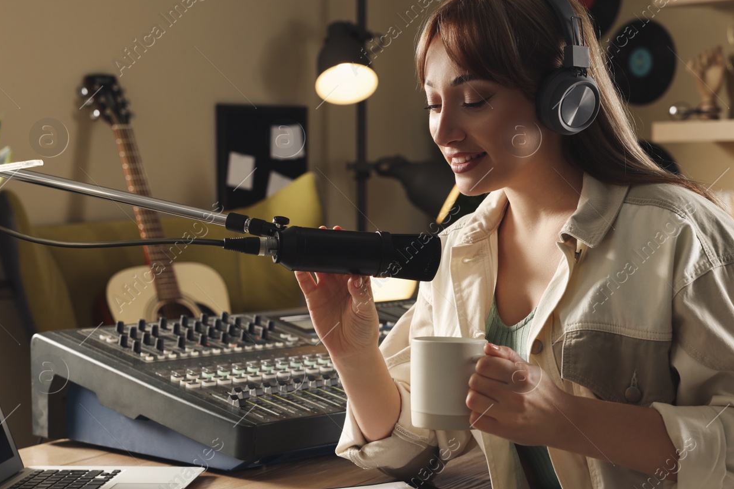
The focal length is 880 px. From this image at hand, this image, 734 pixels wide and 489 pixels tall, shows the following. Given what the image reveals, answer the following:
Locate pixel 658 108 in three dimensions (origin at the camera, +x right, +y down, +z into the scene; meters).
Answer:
(1.43, -0.67, 4.30)

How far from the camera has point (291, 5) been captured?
11.9 ft

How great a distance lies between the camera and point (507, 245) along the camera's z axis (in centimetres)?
134

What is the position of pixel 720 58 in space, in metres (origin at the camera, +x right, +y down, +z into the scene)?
(1.59, -0.84, 3.91)

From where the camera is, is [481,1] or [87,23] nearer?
[481,1]

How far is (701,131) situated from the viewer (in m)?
3.83

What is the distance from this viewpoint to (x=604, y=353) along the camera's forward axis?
1.07 m

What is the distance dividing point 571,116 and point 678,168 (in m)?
2.76

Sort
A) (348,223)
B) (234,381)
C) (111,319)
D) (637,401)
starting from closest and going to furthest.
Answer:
(637,401), (234,381), (111,319), (348,223)

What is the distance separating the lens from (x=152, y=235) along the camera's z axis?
2.73 m

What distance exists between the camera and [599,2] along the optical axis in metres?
4.40

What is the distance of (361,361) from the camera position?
1.17 m

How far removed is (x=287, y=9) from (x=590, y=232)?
272 centimetres

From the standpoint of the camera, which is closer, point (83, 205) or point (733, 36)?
point (83, 205)

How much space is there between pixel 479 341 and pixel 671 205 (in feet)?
1.21

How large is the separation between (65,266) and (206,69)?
100 centimetres

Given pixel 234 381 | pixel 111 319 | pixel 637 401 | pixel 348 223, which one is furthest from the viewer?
pixel 348 223

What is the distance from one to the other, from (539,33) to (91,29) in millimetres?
2179

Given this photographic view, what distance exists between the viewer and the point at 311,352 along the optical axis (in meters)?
1.49

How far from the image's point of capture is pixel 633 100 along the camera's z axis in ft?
14.3

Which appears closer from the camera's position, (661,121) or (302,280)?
(302,280)

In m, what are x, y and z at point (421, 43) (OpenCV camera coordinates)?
(0.08, -0.28, 1.24)

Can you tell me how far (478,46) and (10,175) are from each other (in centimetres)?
59
